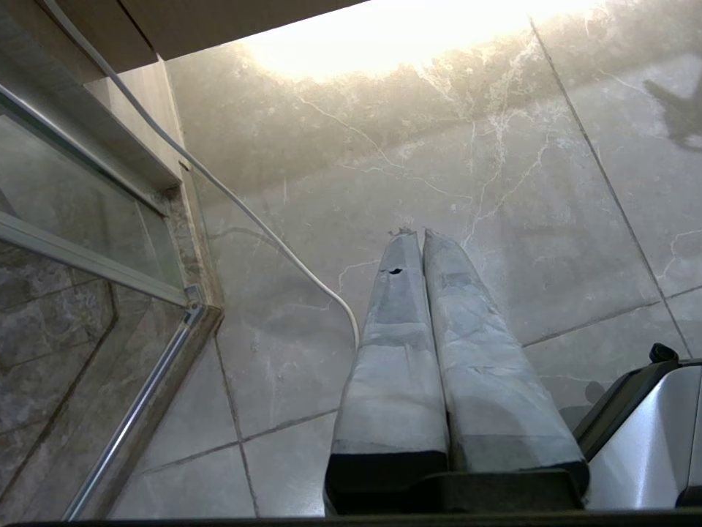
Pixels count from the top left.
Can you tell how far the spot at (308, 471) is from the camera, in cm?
approx. 55.9 centimetres
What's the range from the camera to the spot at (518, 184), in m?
approx. 0.639 metres
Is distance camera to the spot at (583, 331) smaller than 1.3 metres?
yep
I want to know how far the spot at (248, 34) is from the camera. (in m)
approx. 0.481 metres
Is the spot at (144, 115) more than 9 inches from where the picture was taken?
yep
